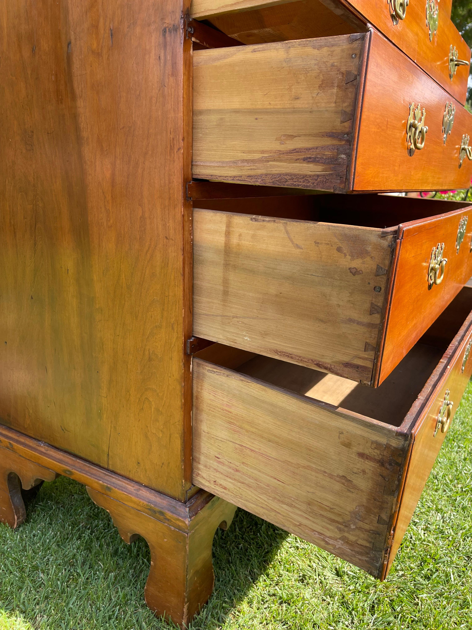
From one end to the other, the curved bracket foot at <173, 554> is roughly 23.0 centimetres.
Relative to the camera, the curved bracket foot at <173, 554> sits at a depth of 85.9 centimetres.
